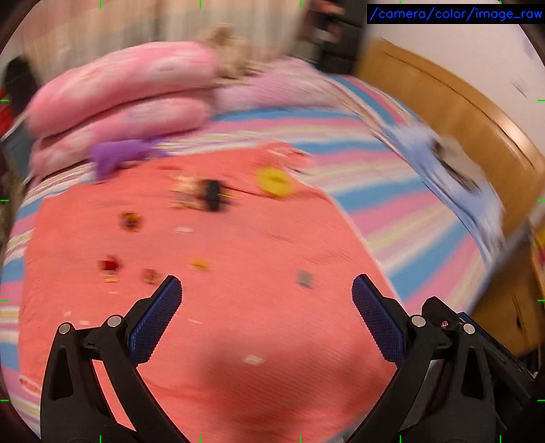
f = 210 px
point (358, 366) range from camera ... 246 millimeters
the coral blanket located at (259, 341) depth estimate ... 273 millimeters
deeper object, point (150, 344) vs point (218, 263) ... point (218, 263)
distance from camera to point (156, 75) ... 418 millimeters
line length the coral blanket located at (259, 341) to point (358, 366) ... 162 millimeters
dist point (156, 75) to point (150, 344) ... 626 millimeters
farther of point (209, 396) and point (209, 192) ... point (209, 192)
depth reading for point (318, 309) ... 316 millimeters
